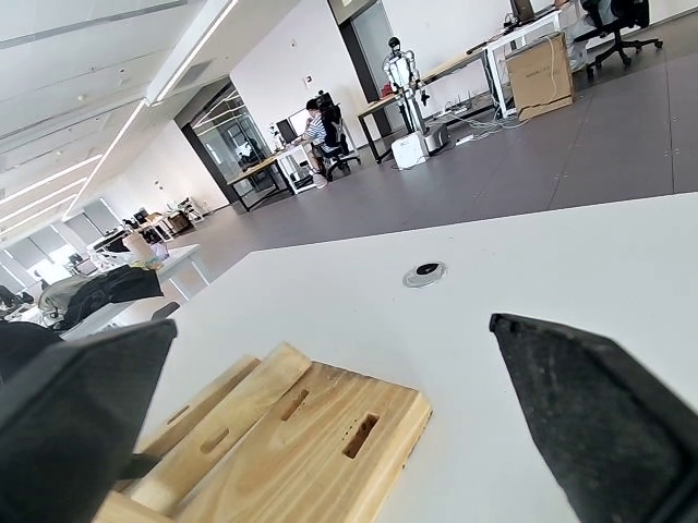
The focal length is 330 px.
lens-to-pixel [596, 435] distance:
60 millimeters.
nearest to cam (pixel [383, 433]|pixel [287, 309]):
Pixel [383, 433].
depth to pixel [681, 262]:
267 millimeters.
